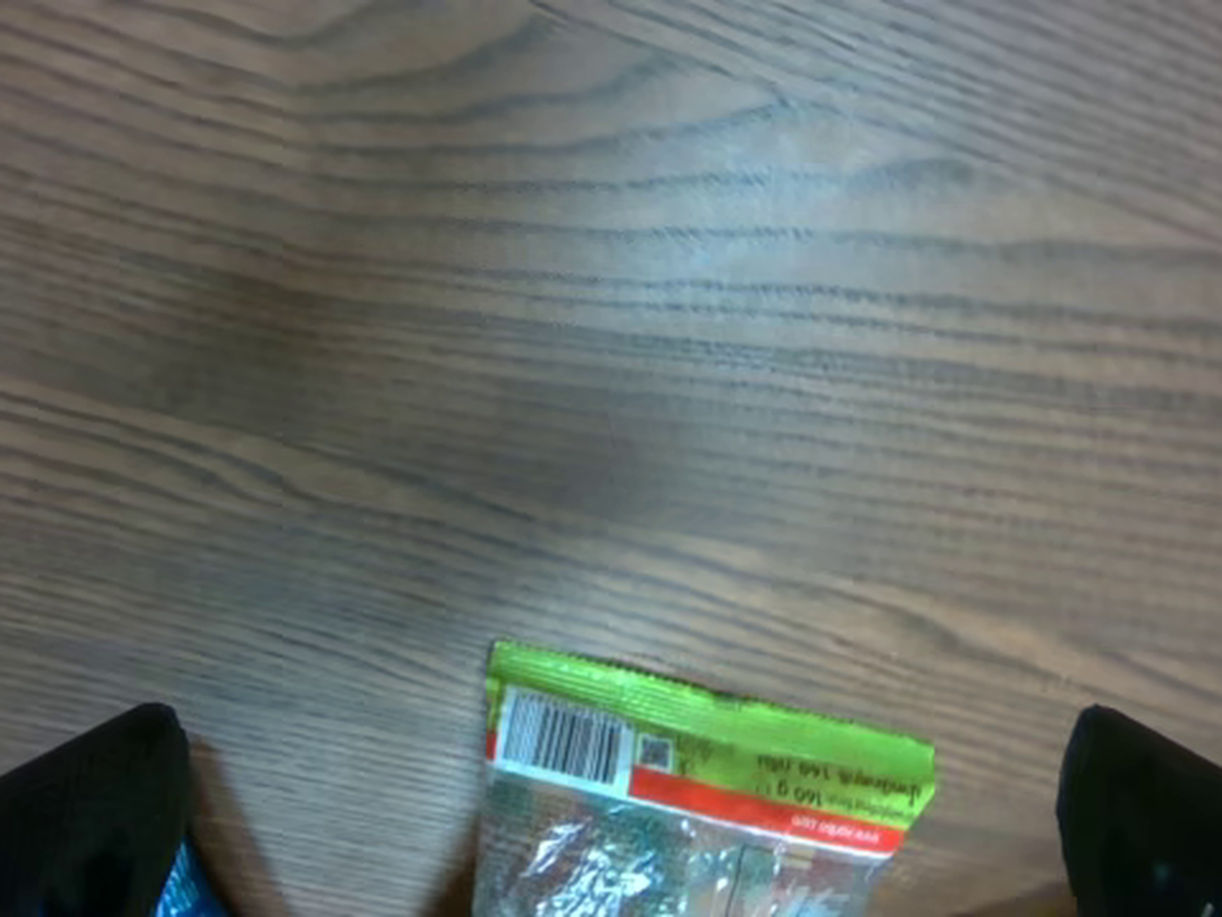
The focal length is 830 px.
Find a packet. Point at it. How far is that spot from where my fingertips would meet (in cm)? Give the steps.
Where the fingertips would meet: pixel (603, 754), depth ≈ 9.5 cm
Packet: pixel (691, 801), depth ≈ 23.0 cm
Forward = object depth - fingertip depth = 23.0 - 9.5 = 13.5 cm
Right of the fingertips ≈ 2.3 cm
Down from the fingertips ≈ 6.1 cm
Straight-line distance = √(forward² + right² + down²) = √(13.5² + 2.3² + 6.1²) = 15.0 cm
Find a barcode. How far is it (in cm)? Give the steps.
Position in the image: (566, 739)
Opposite edges: (505, 725), (619, 749)
Apparent size = √((619 - 505)² + (749 - 725)²) = 116 px
Physical size ≈ 3.3 cm
Distance = focal length · physical size / apparent size = 830 · 3.3 / 116 = 23.6 cm
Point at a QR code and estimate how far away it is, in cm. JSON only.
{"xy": [655, 747], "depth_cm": 23.6}
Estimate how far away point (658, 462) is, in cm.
23.1
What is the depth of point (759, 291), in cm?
22.1
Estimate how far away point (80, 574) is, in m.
0.23
